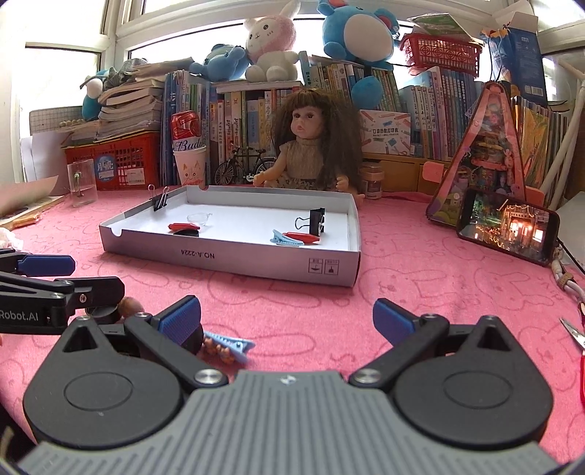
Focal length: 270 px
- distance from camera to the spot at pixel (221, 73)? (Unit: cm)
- 59.6 centimeters.
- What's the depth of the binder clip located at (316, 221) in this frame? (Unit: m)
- Depth: 0.344 meters.
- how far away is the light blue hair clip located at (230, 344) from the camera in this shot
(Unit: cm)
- 15.4 centimeters or so.
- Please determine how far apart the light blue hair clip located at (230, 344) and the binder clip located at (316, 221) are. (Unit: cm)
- Around 21.8 centimeters, point to point.
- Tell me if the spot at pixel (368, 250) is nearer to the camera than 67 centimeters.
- Yes
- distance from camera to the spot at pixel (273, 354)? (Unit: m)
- Depth: 0.166 meters.
